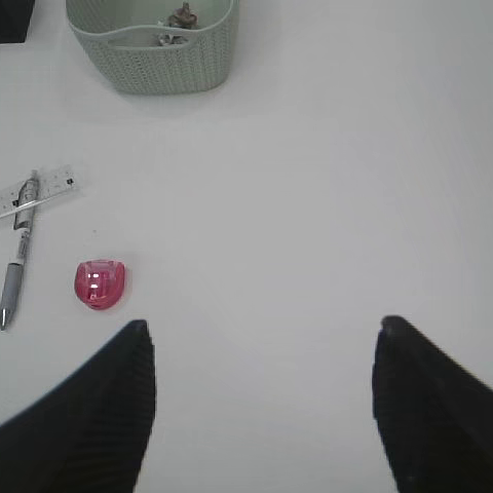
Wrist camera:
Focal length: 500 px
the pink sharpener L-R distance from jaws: 12.6 cm left
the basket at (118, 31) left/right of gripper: left
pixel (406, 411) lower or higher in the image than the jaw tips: lower
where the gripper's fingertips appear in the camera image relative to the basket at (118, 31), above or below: below
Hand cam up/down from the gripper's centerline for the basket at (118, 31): up
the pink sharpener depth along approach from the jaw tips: 26.3 cm
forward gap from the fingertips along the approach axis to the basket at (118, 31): 35.2 cm
